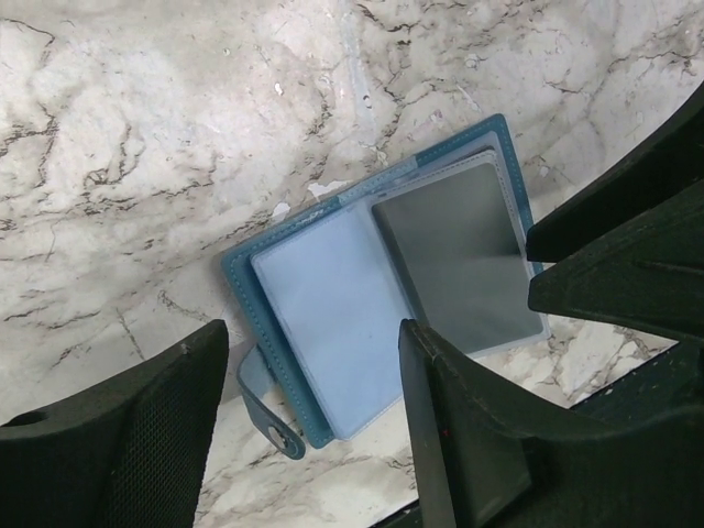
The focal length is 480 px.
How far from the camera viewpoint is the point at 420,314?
224 millimetres

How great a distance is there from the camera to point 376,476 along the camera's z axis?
24.4cm

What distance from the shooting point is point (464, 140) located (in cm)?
23.2

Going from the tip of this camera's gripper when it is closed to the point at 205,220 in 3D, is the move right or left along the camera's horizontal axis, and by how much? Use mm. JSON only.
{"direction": "left", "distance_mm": 46}

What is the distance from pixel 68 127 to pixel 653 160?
0.21m

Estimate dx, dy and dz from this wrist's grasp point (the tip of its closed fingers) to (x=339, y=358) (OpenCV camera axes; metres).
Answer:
(0.006, 0.021, 0.061)

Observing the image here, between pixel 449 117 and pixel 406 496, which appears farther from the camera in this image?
pixel 406 496

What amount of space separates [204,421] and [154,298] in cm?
7.9

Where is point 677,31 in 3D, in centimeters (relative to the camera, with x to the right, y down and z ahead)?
(19.6, -14.1, 29.4)

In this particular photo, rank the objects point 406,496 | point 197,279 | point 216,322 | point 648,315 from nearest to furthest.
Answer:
point 216,322 → point 648,315 → point 197,279 → point 406,496

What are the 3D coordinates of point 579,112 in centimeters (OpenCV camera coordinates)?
(12.6, -8.4, 26.8)

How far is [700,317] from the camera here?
0.505 ft

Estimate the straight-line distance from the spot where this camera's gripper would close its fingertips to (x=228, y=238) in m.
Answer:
0.07

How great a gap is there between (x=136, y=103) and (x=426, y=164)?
0.408 feet

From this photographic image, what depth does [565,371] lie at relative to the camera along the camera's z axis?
0.30 metres

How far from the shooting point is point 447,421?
93 mm

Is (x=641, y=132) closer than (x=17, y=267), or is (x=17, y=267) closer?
(x=17, y=267)

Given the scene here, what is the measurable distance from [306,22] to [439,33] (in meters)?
0.07

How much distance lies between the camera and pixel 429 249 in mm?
214

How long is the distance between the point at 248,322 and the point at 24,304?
0.08 metres

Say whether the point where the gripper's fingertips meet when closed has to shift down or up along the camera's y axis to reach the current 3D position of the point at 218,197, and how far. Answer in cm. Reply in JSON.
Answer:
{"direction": "up", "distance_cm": 4.7}

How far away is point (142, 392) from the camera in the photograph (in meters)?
0.09

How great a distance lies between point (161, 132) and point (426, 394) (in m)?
0.14

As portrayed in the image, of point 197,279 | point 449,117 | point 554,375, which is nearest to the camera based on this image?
point 197,279

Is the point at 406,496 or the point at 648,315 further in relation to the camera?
the point at 406,496

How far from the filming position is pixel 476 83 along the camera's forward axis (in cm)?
23.4

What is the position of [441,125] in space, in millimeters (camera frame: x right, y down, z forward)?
(42, -66, 229)
